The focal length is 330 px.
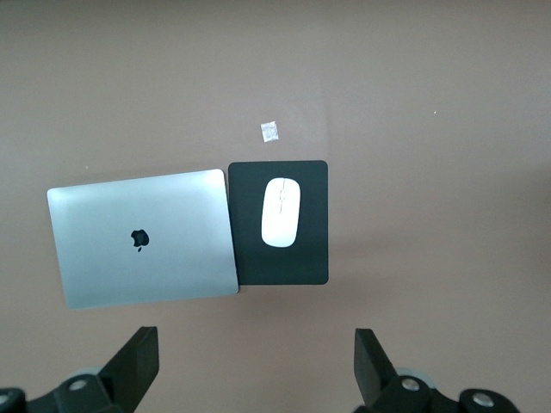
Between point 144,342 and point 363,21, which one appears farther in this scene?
point 363,21

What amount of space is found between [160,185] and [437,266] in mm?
476

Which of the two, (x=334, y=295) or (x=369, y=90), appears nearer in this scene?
(x=369, y=90)

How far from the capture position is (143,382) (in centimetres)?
13.6

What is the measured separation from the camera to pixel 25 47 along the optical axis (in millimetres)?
541

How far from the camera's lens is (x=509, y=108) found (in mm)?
521

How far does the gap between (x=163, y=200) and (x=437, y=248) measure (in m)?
0.459

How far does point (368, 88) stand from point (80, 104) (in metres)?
0.470

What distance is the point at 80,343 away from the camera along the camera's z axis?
1.939 feet

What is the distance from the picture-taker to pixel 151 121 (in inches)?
21.46

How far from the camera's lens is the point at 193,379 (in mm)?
589

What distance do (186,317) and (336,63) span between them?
492 mm

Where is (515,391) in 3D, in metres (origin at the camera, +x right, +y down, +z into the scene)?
(0.407, 0.310, 0.568)

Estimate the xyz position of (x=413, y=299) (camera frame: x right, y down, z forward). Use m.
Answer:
(0.228, 0.151, 0.560)

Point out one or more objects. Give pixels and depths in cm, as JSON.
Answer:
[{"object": "mat", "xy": [310, 258], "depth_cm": 55.7}, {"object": "small pale scrap", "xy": [270, 131], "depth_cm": 53.9}]

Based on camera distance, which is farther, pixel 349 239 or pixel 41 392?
pixel 41 392

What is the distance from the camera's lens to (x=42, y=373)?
0.600 metres

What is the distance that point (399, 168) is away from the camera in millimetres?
538
